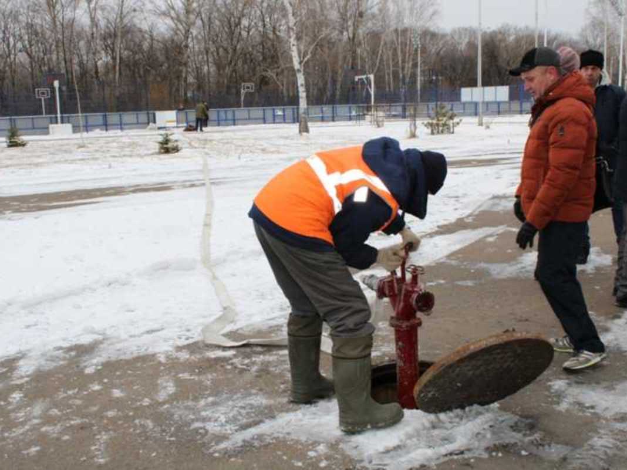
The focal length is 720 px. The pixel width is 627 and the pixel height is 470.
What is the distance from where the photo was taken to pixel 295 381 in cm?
378

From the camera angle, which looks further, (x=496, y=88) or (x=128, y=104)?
(x=496, y=88)

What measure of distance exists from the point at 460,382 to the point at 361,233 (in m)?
0.79

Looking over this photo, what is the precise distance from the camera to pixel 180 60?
63.1 metres

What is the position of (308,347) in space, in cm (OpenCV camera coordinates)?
(-3, 58, 370)

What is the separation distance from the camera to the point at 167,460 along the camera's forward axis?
3.28 metres

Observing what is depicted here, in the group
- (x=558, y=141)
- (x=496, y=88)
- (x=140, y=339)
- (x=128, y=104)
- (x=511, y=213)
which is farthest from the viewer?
(x=496, y=88)

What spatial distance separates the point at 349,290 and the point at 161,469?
3.79 ft

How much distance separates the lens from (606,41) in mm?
57930

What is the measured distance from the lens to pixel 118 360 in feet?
14.9

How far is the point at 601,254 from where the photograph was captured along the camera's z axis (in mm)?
6867

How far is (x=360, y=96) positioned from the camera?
6302 cm

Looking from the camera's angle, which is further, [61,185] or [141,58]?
[141,58]

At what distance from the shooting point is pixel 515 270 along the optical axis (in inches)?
256

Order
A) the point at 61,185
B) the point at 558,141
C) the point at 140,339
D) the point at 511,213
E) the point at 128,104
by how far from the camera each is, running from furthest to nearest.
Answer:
the point at 128,104 → the point at 61,185 → the point at 511,213 → the point at 140,339 → the point at 558,141

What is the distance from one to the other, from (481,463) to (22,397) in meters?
2.52

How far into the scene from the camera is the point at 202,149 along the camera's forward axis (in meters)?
22.6

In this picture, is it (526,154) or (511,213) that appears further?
(511,213)

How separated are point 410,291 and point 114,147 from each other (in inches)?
908

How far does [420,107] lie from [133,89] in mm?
21797

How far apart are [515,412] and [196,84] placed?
6793cm

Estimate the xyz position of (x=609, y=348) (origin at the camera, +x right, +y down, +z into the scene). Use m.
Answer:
(1.86, 0.71, 4.52)

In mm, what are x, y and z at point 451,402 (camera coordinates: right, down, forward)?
(640, 775, 3339)
